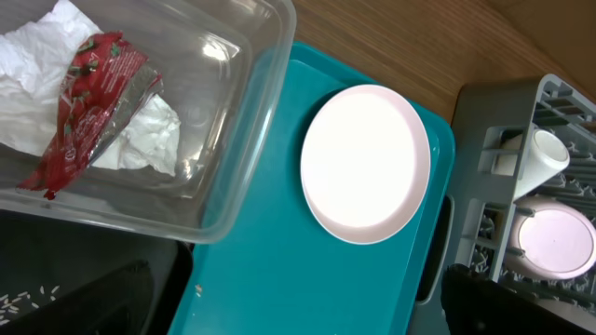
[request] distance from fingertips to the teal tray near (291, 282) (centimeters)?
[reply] 27.1
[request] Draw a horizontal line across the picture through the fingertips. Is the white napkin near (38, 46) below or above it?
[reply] above
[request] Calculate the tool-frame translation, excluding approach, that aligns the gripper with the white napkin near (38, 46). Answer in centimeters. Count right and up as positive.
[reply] (-18.8, 5.6)
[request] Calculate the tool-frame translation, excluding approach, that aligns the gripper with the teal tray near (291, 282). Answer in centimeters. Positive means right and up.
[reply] (-1.0, -19.9)
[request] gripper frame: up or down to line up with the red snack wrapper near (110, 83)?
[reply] up
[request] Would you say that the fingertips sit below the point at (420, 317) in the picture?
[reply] no
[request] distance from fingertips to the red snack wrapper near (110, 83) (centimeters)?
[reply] 20.0
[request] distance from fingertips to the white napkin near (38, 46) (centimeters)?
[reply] 25.4
